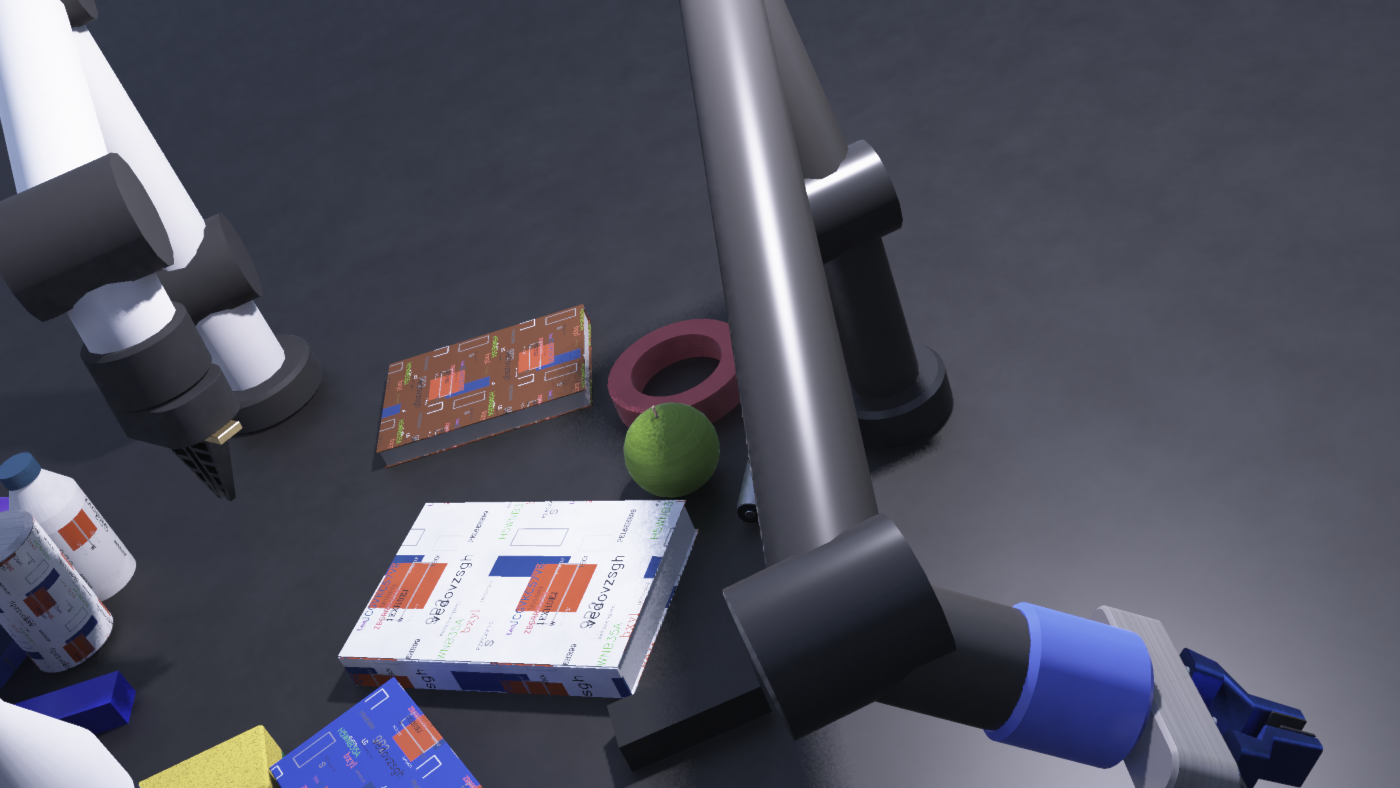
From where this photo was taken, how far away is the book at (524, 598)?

Close to 1.05 m.

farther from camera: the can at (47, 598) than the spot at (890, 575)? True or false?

True.

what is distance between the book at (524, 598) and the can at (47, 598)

The distance is about 0.39 m.

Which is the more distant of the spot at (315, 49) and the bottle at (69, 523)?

The spot at (315, 49), by depth.

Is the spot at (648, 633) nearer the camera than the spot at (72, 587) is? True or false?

True.

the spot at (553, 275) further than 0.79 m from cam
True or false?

True.

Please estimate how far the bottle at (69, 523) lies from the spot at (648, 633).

Roughly 0.51 m in a straight line.

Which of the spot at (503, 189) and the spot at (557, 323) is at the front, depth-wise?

The spot at (557, 323), it seems.

